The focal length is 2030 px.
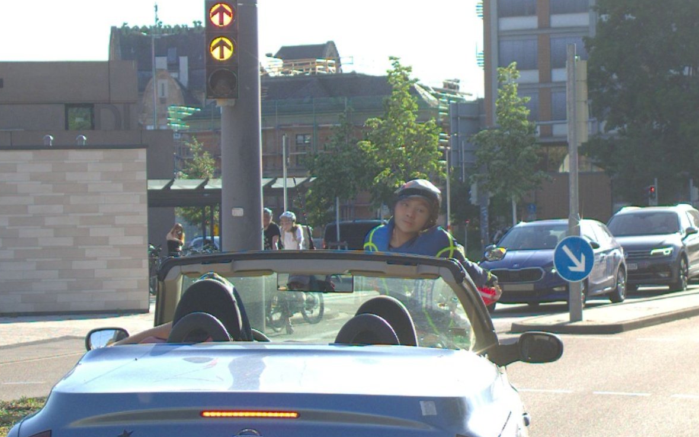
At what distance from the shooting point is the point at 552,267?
32047mm

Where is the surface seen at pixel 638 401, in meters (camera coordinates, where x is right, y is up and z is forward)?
(2.43, -1.53, 17.14)

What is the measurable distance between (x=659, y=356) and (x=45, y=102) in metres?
52.4

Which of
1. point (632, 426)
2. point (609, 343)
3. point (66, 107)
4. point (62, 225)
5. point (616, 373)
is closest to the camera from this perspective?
point (632, 426)

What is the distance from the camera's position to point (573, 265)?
2655 centimetres

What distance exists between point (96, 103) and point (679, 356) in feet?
172

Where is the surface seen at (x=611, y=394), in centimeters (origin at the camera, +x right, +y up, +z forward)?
(228, -152, 1774)

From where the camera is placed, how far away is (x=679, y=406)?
16550mm

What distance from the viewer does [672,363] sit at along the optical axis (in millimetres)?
21473

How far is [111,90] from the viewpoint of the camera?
72.5 metres

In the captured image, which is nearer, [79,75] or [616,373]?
[616,373]

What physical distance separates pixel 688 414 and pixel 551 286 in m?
15.9

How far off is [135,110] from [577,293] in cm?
4261

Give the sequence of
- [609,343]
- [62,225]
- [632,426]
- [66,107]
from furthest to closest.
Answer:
[66,107]
[62,225]
[609,343]
[632,426]

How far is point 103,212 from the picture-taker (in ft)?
114

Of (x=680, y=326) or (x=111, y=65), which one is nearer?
(x=680, y=326)

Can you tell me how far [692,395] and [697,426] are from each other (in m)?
2.50

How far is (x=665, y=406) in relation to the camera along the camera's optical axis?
54.4 ft

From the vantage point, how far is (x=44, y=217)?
1355 inches

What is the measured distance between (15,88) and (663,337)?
49.6 meters

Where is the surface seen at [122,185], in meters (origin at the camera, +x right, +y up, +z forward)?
(-3.89, 0.57, 34.71)

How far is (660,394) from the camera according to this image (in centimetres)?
1771

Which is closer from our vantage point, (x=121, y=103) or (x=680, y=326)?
(x=680, y=326)
